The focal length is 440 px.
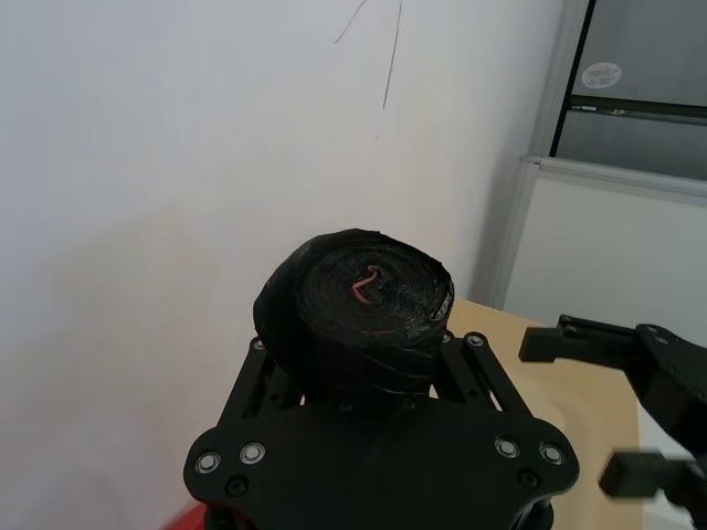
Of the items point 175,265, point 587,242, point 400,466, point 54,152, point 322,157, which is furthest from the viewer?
point 587,242

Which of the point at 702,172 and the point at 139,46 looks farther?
the point at 702,172

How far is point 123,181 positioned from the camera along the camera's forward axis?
0.188 metres

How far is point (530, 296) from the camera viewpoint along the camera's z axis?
38.51 inches

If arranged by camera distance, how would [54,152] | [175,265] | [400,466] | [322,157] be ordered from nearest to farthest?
[400,466]
[54,152]
[175,265]
[322,157]

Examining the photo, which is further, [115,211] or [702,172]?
[702,172]

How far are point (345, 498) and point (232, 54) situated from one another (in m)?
0.215

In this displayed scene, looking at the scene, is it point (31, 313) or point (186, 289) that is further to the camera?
point (186, 289)

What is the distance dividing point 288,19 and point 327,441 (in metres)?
0.238

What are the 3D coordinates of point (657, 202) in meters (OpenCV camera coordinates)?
(0.589, -0.124, 0.830)

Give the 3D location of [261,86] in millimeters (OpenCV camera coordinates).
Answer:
(-52, -104, 249)

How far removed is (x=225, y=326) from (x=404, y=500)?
19.6 cm

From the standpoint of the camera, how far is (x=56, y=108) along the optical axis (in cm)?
15.8

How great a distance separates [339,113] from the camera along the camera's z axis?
32.6 centimetres

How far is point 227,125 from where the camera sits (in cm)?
23.4

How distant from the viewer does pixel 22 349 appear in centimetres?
16.7

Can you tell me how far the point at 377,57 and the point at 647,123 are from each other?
916 mm

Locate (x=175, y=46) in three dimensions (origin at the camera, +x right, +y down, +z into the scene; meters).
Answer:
(-0.080, -0.099, 0.195)

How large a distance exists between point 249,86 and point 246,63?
0.039 feet

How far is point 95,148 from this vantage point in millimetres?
174

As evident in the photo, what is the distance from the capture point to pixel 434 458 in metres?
0.110

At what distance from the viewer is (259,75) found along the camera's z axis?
0.245 metres
